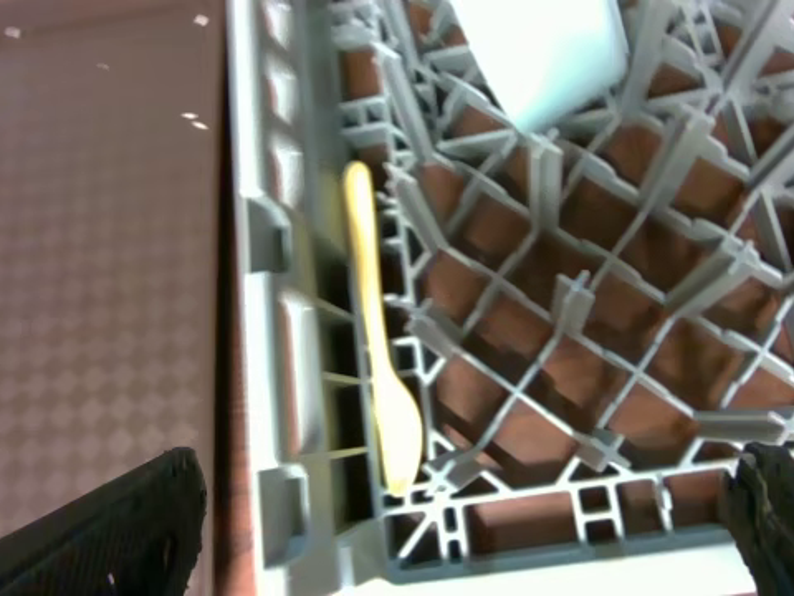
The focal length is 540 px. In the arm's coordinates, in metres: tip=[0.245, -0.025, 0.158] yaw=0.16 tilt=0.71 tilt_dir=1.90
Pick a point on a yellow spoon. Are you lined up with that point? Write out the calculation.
Yellow spoon: pixel (399, 424)
Spot straight below the gripper: (509, 462)
Error right in the picture ≈ -0.049 m
Error up in the picture ≈ 0.016 m
Picture right, in the arm's axes = (cos(yaw), sin(yaw)) = (cos(0.16), sin(0.16)) = (0.987, 0.159)
Picture up, in the arm's axes = (-sin(yaw), cos(yaw)) = (-0.159, 0.987)
Move = error right × picture right + error up × picture up = -0.049 × (0.987, 0.159) + 0.016 × (-0.159, 0.987) = (-0.051, 0.008) m
Target = tip + move = (0.245, -0.025) + (-0.051, 0.008) = (0.194, -0.017) m
Distance to move = √((-0.051)² + 0.008²) = 0.052 m
Lined up (within 0.02 m)? 0.052 ≥ 0.02, so no
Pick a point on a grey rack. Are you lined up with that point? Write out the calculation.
Grey rack: pixel (333, 543)
Spot straight below the gripper: (509, 462)
Error right in the picture ≈ -0.061 m
Error up in the picture ≈ -0.029 m
Picture right, in the arm's axes = (cos(yaw), sin(yaw)) = (cos(0.16), sin(0.16)) = (0.987, 0.159)
Picture up, in the arm's axes = (-sin(yaw), cos(yaw)) = (-0.159, 0.987)
Move = error right × picture right + error up × picture up = -0.061 × (0.987, 0.159) + (-0.029) × (-0.159, 0.987) = (-0.056, -0.038) m
Target = tip + move = (0.245, -0.025) + (-0.056, -0.038) = (0.189, -0.063) m
Distance to move = √((-0.056)² + (-0.038)²) = 0.068 m
Lined up (within 0.02 m)? 0.068 ≥ 0.02, so no
